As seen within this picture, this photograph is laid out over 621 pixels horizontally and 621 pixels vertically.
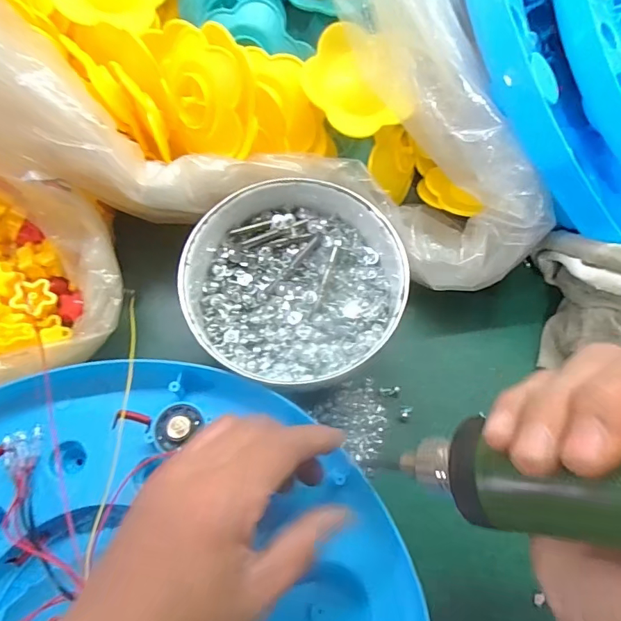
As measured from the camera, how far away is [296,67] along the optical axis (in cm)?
31.3

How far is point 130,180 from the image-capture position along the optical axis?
0.266 metres

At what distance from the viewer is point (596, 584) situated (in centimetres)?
15.3

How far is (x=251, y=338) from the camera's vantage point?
0.317 m

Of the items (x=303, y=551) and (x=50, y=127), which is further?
(x=50, y=127)

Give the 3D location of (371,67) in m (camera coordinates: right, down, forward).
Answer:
(0.041, -0.163, 0.308)

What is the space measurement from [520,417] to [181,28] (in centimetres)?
30.1

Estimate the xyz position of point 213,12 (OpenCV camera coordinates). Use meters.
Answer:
(-0.070, -0.215, 0.330)

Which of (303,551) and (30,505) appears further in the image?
(30,505)

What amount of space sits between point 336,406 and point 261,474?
13.0cm

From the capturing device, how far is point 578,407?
138mm

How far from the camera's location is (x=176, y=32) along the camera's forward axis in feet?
0.979

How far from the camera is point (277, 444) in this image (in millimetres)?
206

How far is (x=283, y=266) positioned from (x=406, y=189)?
0.413 ft

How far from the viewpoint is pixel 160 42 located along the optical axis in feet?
1.009

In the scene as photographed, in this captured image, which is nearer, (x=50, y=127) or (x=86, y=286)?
(x=50, y=127)

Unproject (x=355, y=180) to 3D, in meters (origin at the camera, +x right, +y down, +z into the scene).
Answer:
(0.031, -0.091, 0.322)

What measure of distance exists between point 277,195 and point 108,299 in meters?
0.139

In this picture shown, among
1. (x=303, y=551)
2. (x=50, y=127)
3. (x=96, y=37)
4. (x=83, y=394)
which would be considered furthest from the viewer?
(x=96, y=37)

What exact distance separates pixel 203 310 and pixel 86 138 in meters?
0.126

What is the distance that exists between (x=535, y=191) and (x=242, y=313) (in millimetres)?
206

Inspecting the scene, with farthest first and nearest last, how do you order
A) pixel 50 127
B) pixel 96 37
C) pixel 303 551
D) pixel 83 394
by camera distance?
pixel 96 37, pixel 83 394, pixel 50 127, pixel 303 551

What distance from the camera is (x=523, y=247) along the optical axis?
0.302 m
